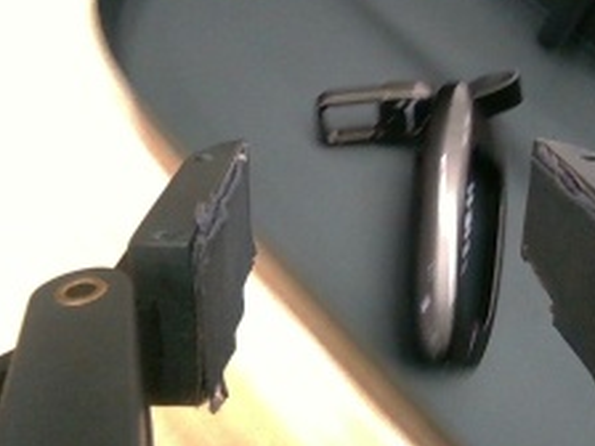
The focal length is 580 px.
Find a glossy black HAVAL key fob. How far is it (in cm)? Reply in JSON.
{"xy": [436, 118], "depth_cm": 18.2}
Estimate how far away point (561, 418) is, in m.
0.174
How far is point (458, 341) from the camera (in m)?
0.168
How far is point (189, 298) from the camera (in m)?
0.070
